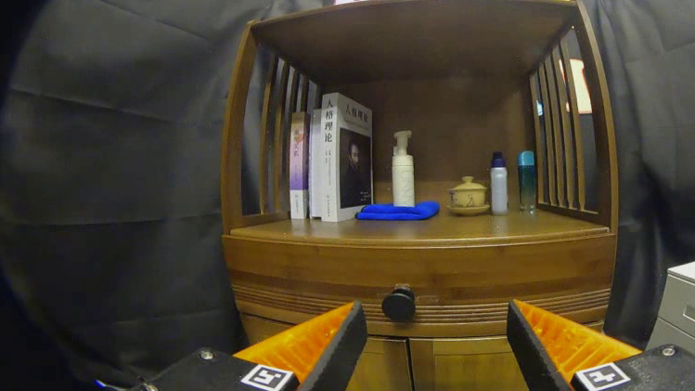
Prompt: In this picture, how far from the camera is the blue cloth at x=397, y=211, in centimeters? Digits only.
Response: 55.5

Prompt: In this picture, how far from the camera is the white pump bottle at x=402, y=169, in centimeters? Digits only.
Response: 59.8

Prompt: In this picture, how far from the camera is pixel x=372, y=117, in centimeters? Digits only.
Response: 71.9

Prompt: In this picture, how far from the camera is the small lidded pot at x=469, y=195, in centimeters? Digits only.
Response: 53.7

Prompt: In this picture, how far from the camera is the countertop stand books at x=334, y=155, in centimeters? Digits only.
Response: 54.8

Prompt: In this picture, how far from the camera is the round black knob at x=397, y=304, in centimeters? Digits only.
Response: 30.7

